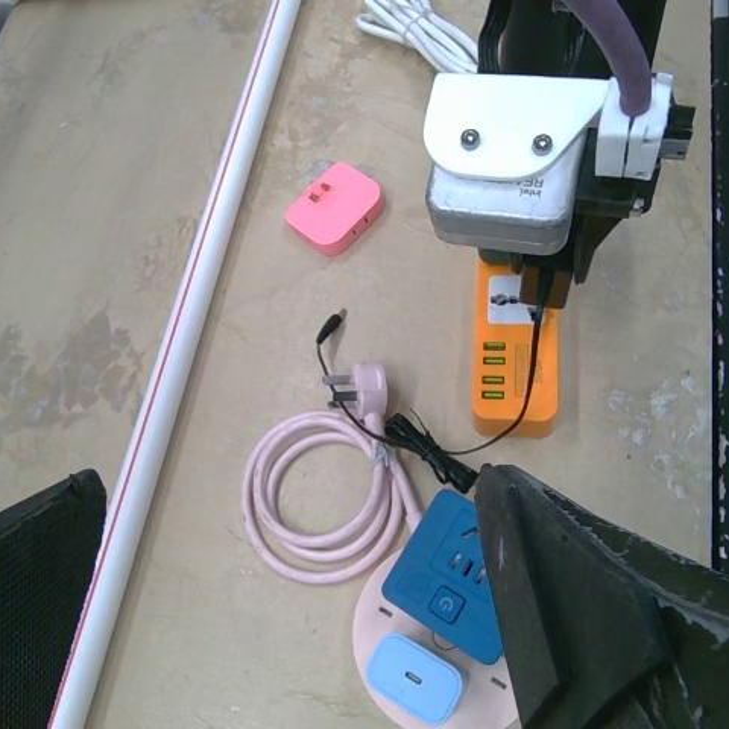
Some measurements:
Question: If the plug @ (336, 208) tows the orange power strip @ (501, 353) behind it, which way is the pair heading in the image, right or left? Answer in JSON.
Answer: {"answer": "left"}

Question: After mirroring the image top-to-bottom, which would appear higher, the plug @ (336, 208) or the blue socket adapter @ (435, 585)? Answer in JSON.
Answer: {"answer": "the blue socket adapter"}

Question: If the plug @ (336, 208) were moved to the other side of the orange power strip @ (501, 353), which way would it travel in the picture, right or left? Answer in JSON.
Answer: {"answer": "right"}

Question: Pulled directly away from the camera, would the blue socket adapter @ (435, 585) lead the way ahead of the plug @ (336, 208)? Answer in JSON.
Answer: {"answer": "no"}

Question: Towing the blue socket adapter @ (435, 585) and the plug @ (336, 208) away from the lens together, is the blue socket adapter @ (435, 585) the trailing one? Answer in JSON.
Answer: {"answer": "yes"}

